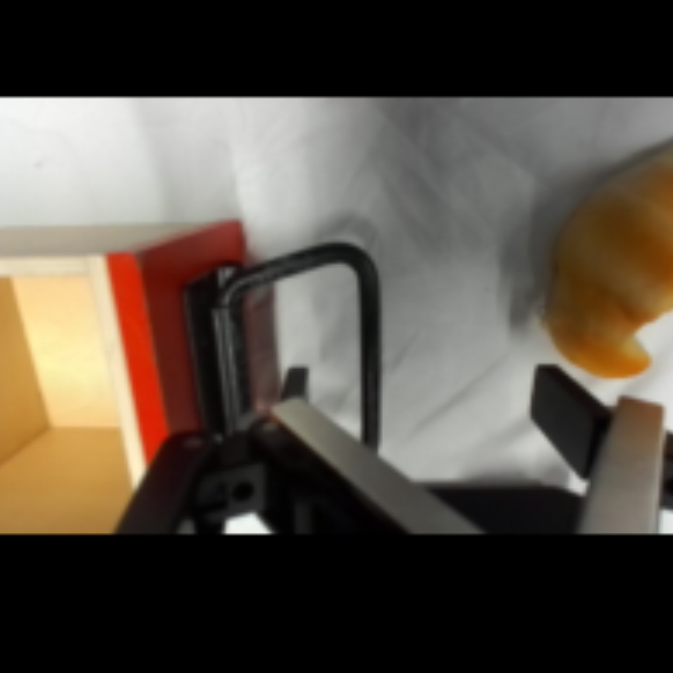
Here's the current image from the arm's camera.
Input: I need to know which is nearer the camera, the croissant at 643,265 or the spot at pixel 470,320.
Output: The croissant at 643,265.
